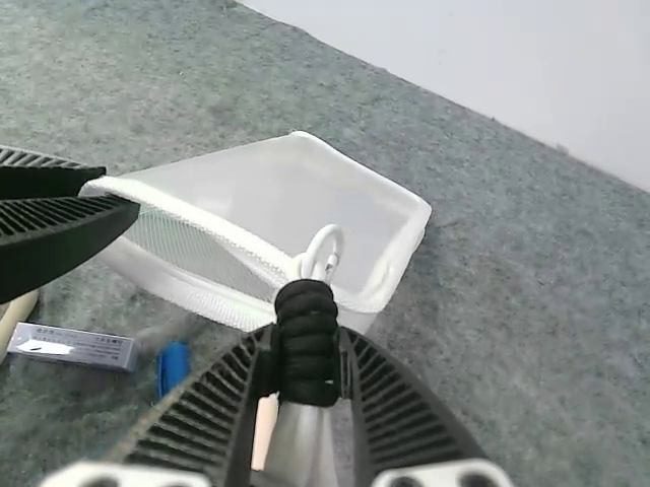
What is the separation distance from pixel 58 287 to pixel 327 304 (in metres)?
0.228

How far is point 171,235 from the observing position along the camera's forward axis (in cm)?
17.7

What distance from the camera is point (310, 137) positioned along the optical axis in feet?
1.228

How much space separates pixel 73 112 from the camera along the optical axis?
0.368 m

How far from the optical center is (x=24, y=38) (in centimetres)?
41.7

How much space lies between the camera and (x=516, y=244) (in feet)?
1.234

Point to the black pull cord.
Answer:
(306,320)

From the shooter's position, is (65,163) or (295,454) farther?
(65,163)

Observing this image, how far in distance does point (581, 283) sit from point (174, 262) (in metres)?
0.314

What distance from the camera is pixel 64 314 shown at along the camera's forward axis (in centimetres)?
27.1

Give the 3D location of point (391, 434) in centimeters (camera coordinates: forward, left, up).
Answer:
(8.7, -1.1, -3.6)

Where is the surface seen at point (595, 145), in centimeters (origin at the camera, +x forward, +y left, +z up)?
(43.6, -24.7, 9.3)

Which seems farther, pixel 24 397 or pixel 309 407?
pixel 24 397

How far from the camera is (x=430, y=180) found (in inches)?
15.82

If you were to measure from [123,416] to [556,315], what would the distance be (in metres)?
0.292

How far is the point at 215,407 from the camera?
93mm

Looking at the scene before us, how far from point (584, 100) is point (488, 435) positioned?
316 millimetres

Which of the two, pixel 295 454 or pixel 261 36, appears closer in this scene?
pixel 295 454
